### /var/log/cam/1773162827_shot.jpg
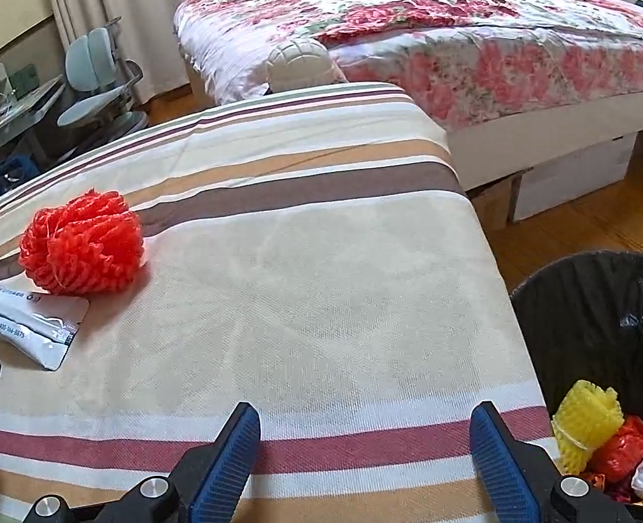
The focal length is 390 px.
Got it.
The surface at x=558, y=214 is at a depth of 106.6 centimeters.
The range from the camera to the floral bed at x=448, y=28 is 58.2 centimeters.
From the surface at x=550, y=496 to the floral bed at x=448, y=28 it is 71.9 centimeters.
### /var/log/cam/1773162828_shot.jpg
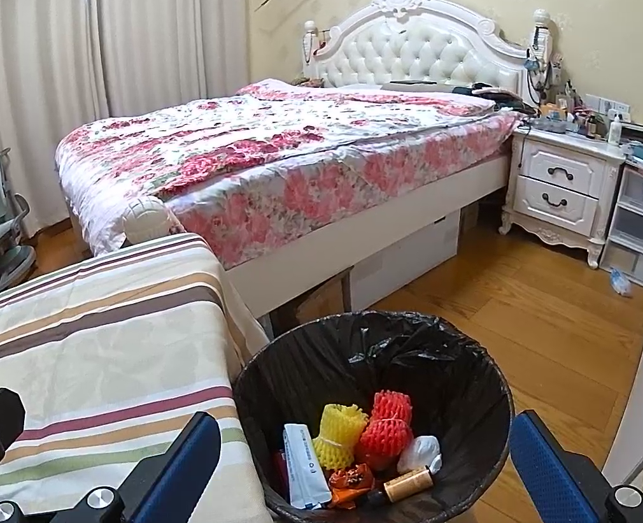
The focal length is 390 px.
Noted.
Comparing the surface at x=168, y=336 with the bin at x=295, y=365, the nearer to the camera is the surface at x=168, y=336.
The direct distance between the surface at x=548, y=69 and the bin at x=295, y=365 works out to 203.7 centimeters.
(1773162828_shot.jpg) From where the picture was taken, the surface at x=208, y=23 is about 272.1 centimeters away.
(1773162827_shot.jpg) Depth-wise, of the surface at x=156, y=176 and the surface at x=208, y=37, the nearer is the surface at x=156, y=176.
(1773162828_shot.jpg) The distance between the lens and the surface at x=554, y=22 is 153.0 centimeters.
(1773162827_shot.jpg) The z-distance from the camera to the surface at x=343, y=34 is 53.9 centimeters.
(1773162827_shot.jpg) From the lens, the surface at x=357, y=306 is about 15.2 centimeters away.
